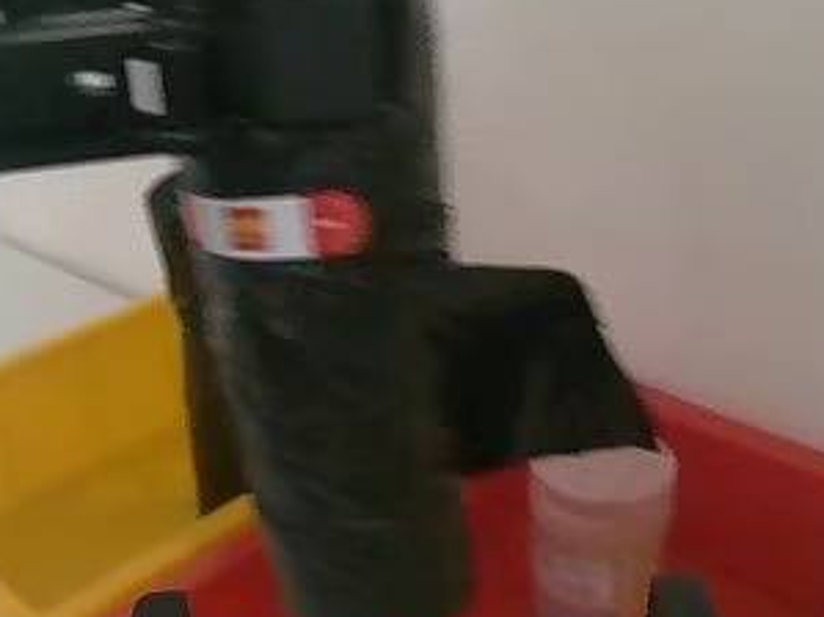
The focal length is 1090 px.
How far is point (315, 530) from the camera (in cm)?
20.7
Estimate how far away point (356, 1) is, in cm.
16.0
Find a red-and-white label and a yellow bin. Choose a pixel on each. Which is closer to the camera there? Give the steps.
Red-and-white label: at (326, 224), depth: about 17.8 cm
Yellow bin: at (26, 491), depth: about 50.9 cm
Comparison: 17.8 < 50.9
Answer: red-and-white label
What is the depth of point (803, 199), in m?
0.385
